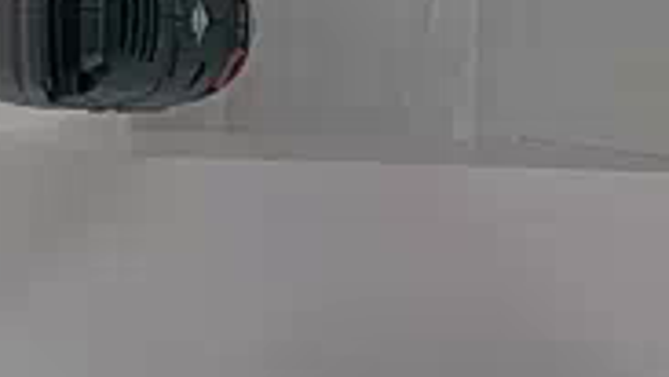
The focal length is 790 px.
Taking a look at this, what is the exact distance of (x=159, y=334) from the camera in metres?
0.335

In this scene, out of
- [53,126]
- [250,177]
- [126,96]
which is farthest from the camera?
[53,126]

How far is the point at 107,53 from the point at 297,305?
192 millimetres

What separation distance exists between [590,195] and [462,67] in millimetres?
603

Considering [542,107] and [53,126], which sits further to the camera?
[542,107]

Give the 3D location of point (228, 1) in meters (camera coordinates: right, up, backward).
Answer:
(-0.030, 0.053, -0.221)

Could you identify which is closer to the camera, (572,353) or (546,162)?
(572,353)

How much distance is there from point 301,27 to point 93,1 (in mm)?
763

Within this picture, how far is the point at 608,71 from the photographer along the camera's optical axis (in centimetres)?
93.7

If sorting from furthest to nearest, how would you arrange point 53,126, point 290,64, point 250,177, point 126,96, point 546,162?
point 290,64, point 53,126, point 546,162, point 250,177, point 126,96

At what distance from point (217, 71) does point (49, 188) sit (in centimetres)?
14.1

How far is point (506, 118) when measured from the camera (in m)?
0.934

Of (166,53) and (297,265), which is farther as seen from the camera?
(297,265)

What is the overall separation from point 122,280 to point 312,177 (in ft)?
0.303

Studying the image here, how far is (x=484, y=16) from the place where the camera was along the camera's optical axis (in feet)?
3.029

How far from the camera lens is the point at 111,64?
0.169 m

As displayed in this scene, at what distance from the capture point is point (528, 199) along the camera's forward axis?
340mm

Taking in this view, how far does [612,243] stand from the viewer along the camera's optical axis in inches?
13.53

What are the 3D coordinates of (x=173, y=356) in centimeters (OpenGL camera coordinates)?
(-7.0, -7.2, -33.6)

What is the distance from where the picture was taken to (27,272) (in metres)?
0.330

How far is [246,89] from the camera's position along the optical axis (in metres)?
0.911

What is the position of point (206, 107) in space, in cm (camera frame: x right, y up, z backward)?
(-15.1, 9.4, -90.9)
